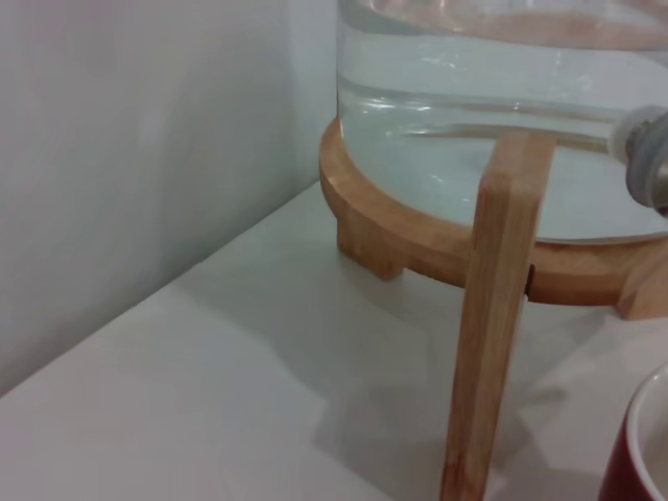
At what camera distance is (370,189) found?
0.703 ft

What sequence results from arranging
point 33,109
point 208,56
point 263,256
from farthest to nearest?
point 263,256, point 208,56, point 33,109

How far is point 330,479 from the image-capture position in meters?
0.242

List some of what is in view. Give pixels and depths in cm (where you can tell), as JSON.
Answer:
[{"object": "red cup", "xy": [639, 455]}, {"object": "stand leg", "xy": [488, 313], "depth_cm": 16.3}, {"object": "faucet", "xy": [651, 156], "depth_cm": 16.7}]

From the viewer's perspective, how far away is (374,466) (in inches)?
9.69

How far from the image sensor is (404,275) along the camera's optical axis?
0.341m

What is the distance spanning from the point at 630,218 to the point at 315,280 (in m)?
0.179

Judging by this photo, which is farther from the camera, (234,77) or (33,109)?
(234,77)

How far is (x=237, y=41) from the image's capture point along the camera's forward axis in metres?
0.318

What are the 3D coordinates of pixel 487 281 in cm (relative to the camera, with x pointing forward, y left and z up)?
(15.8, -4.0, -0.7)

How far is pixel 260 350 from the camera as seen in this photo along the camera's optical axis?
0.973 feet

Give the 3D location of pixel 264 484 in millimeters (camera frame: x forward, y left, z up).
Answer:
(240, 23, -87)

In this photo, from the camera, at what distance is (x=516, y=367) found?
28.7 cm

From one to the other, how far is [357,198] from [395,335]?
0.361 ft

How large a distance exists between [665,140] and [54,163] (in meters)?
0.221

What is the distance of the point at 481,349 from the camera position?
171 mm

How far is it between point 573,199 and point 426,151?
48mm

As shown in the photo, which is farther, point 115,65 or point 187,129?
point 187,129
